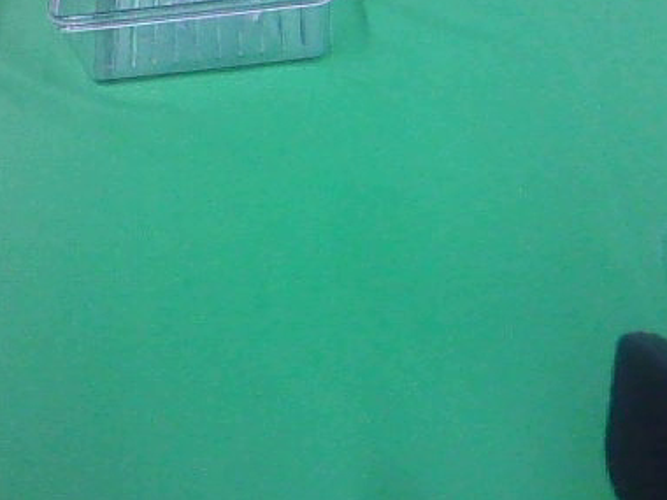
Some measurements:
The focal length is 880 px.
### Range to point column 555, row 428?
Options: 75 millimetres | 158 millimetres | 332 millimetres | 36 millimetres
332 millimetres

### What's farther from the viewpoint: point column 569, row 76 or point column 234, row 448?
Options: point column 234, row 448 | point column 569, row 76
point column 569, row 76

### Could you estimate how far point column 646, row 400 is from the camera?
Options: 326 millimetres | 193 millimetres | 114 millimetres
114 millimetres

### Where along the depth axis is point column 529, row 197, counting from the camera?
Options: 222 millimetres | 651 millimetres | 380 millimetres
380 millimetres

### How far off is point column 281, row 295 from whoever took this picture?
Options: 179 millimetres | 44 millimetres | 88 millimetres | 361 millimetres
361 millimetres

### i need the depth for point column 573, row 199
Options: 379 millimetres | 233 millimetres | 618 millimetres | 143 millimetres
379 millimetres

